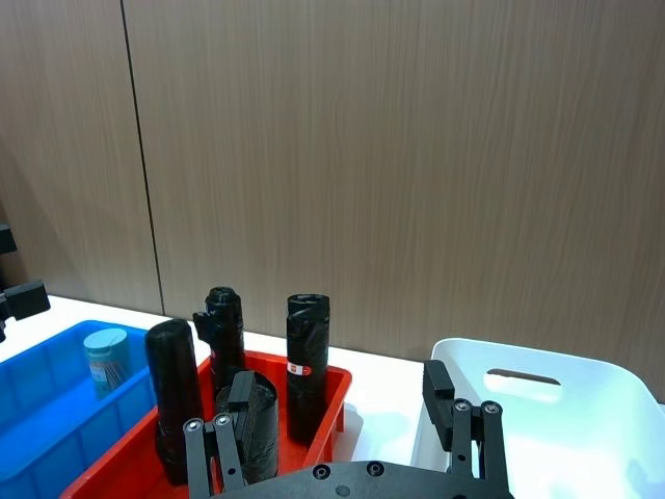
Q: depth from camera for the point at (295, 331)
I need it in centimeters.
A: About 42.5 cm
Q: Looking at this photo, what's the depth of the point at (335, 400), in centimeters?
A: About 42.4 cm
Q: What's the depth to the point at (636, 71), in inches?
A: About 17.2 in
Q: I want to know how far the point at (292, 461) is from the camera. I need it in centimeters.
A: About 43.2 cm
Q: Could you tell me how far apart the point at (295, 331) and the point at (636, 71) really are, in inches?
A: About 18.0 in
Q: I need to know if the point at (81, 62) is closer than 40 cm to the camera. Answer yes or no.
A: No
